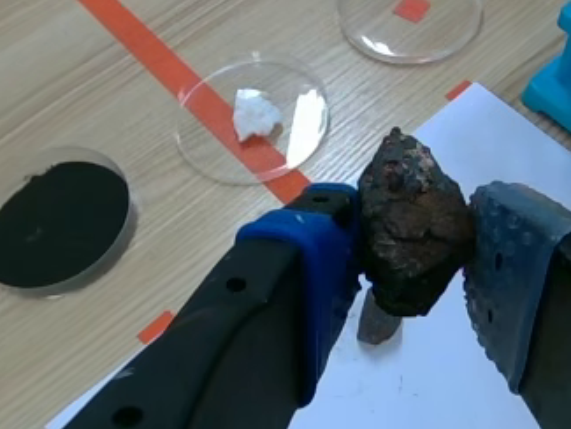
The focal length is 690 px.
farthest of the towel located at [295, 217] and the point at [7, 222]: can't see any towel
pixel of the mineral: [415, 224]
